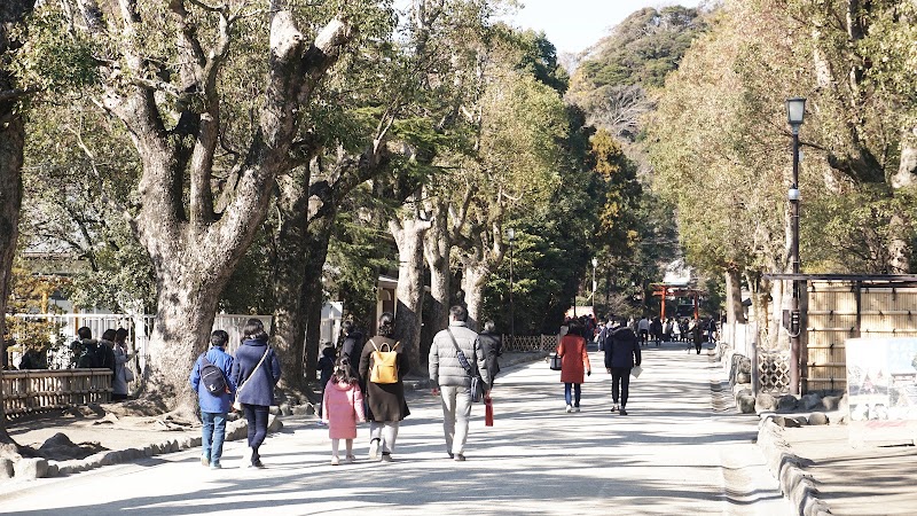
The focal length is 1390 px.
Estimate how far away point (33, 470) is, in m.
13.984
